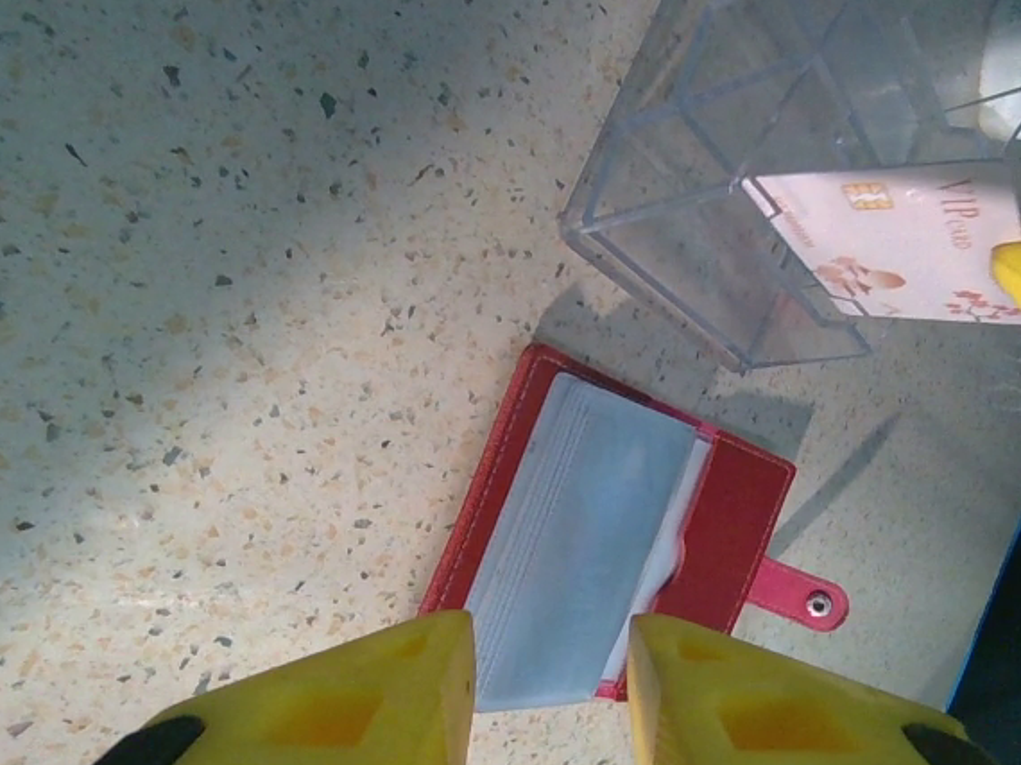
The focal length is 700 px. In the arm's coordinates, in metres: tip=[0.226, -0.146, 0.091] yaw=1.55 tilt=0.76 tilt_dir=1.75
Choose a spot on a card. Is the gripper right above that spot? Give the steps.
Card: pixel (873, 233)
Where the gripper would land: (294, 460)
Error right in the picture ≈ 0.122 m
Error up in the picture ≈ 0.044 m
Picture right, in the arm's axes = (cos(yaw), sin(yaw)) = (cos(1.55), sin(1.55)) = (0.021, 1.000)
Picture up, in the arm's axes = (-sin(yaw), cos(yaw)) = (-1.000, 0.021)
Move = error right × picture right + error up × picture up = 0.122 × (0.021, 1.000) + 0.044 × (-1.000, 0.021) = (-0.041, 0.123) m
Target = tip + move = (0.226, -0.146) + (-0.041, 0.123) = (0.185, -0.023) m
Length of the move = √((-0.041)² + 0.123²) = 0.130 m
Lined up (within 0.02 m)? 0.130 ≥ 0.02, so no
